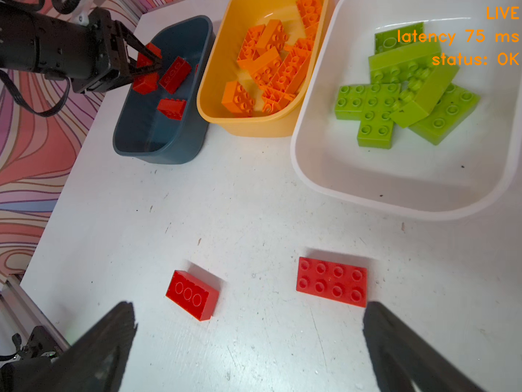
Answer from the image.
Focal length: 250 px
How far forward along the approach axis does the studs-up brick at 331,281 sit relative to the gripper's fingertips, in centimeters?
That'd be 10.4cm.
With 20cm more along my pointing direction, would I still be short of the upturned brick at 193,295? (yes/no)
no
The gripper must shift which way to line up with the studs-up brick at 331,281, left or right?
It's right for the studs-up brick at 331,281.
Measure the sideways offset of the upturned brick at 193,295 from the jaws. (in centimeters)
6.1cm to the left.
